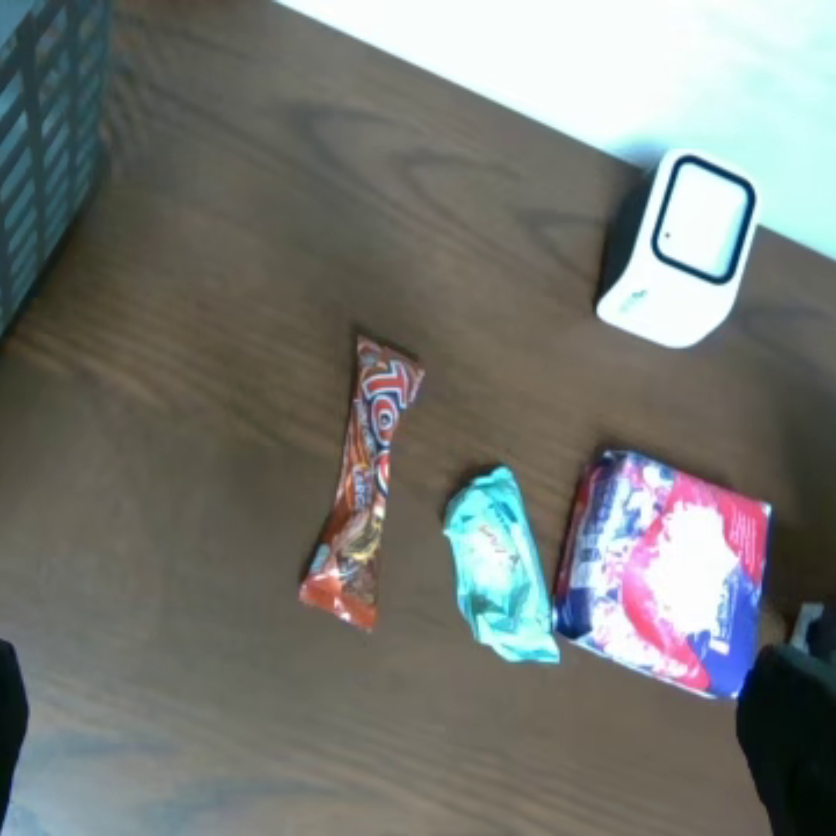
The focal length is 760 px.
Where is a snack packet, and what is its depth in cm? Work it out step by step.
Pixel: (498, 567)
Endpoints: (476, 482), (516, 661)
Size in pixels = √((516 - 476)² + (661 - 482)²) = 183 px
Physical size ≈ 11.2 cm
Distance from the camera = focal length · physical size / size in pixels = 760 · 11.2 / 183 = 46.5 cm
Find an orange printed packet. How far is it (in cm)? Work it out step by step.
Pixel: (337, 588)
Endpoints: (335, 613), (396, 353)
Size in pixels = √((396 - 335)² + (613 - 353)²) = 267 px
Physical size ≈ 16.6 cm
Distance from the camera = focal length · physical size / size in pixels = 760 · 16.6 / 267 = 47.3 cm
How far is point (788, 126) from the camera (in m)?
0.556
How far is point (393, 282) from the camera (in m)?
0.539
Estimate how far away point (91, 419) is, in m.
0.450
